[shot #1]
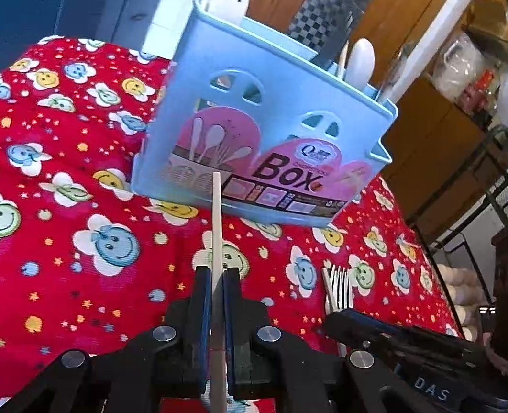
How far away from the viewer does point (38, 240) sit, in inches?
around 5.2 in
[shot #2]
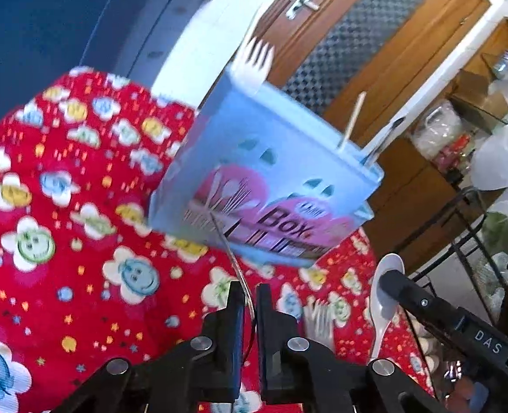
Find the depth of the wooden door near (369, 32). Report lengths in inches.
around 42.3 in
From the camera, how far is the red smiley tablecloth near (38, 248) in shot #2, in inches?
around 5.1 in
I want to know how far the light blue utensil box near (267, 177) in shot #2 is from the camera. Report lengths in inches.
around 7.4 in
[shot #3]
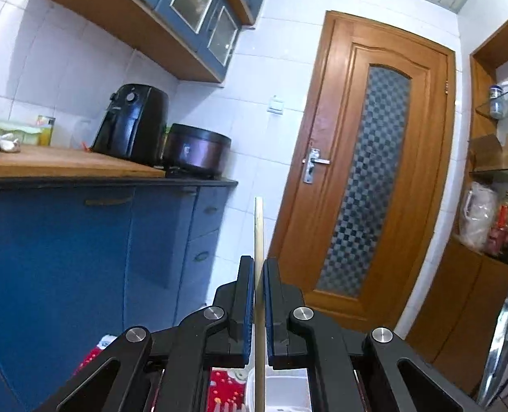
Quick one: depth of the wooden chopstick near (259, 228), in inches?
around 5.4 in
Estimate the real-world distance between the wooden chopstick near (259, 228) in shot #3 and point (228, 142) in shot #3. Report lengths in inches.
around 41.8 in
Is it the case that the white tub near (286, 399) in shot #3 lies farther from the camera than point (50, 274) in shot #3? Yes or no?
no
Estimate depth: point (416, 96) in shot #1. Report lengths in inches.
around 43.5 in
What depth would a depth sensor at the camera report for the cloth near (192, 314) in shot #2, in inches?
around 7.0 in
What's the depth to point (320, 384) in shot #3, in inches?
around 2.0 in
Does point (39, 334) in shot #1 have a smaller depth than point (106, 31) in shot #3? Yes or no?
yes
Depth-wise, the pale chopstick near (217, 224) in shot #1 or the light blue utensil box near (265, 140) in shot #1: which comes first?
the pale chopstick
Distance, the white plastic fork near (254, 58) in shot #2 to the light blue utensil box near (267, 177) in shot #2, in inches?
around 3.7 in
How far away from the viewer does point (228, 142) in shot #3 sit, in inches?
around 45.1 in
